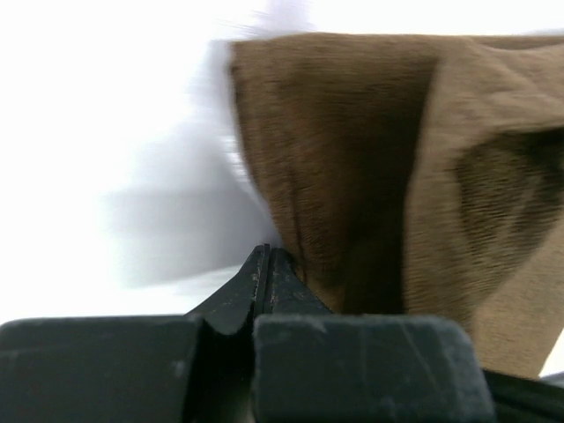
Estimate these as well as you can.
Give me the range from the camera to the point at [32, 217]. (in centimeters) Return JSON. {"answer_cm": 11.2}
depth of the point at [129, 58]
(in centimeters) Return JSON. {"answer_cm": 10.0}
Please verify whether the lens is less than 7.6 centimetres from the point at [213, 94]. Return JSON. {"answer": false}
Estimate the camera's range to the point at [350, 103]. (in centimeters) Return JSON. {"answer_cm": 12.0}
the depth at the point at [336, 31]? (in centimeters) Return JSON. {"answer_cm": 11.6}
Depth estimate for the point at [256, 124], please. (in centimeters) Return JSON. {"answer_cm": 11.4}
